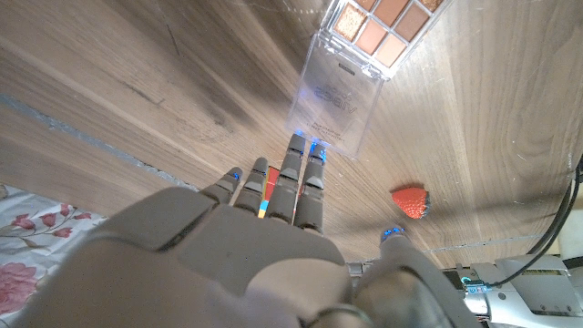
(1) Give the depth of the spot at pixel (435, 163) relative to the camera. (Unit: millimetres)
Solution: About 264 mm.
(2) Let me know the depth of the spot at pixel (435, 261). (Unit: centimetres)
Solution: Close to 61.3 cm.
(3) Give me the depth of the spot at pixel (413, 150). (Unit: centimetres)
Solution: Estimated at 24.8 cm.
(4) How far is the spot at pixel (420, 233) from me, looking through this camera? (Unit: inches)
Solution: The spot at pixel (420, 233) sits about 17.8 in away.
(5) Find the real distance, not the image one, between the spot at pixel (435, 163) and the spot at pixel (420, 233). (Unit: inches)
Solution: I'd say 9.9 in.
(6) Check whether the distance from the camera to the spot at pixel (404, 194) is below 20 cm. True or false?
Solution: false
